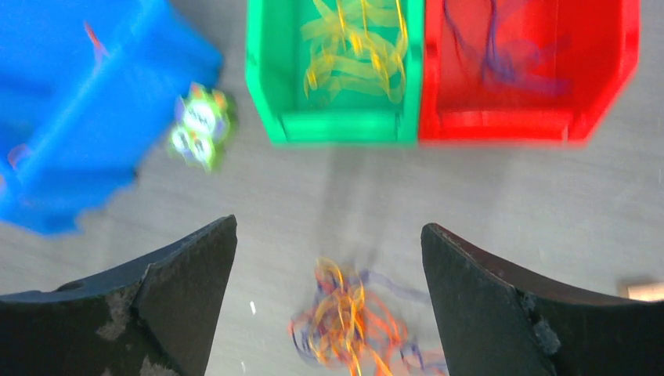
- Would the green owl toy have to move rightward in the picture to reach its centre?
- Yes.
- Hit the green owl toy from its right side, as seen in the image: would it move toward the picture's middle?
- No.
- If the blue bin near (86,110) must end up exactly halfway across the photo, which way does it travel, left or right?
- Right.
